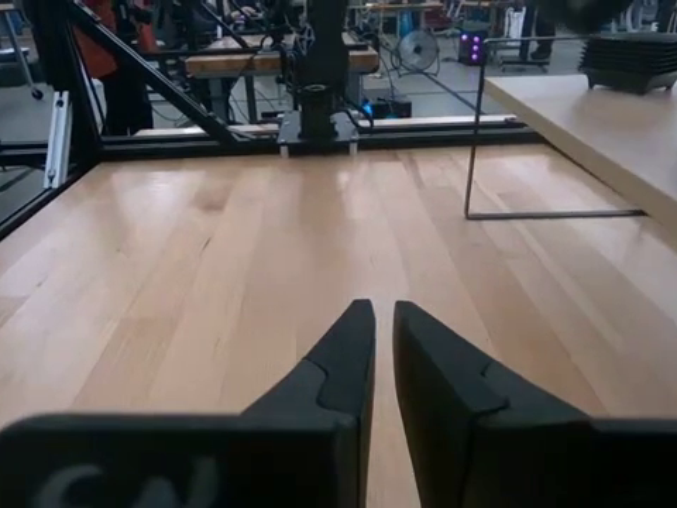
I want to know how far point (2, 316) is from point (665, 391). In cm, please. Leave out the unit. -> 52
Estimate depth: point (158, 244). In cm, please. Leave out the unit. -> 50
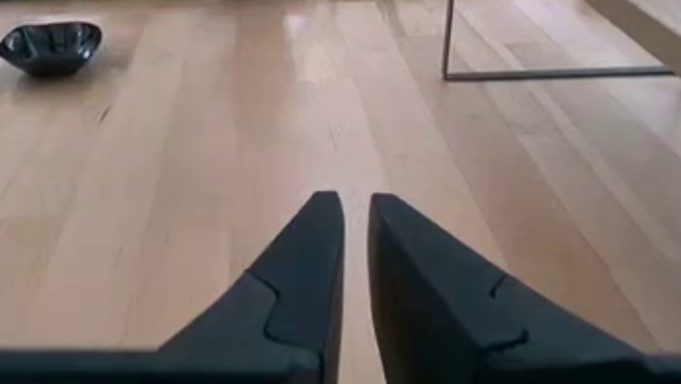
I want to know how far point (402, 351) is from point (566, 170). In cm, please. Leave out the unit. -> 36
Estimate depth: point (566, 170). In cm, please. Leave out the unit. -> 42
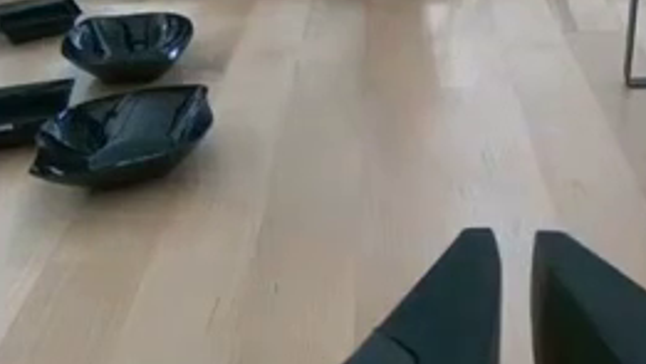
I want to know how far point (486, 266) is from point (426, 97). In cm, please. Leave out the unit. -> 43
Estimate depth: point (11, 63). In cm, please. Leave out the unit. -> 63
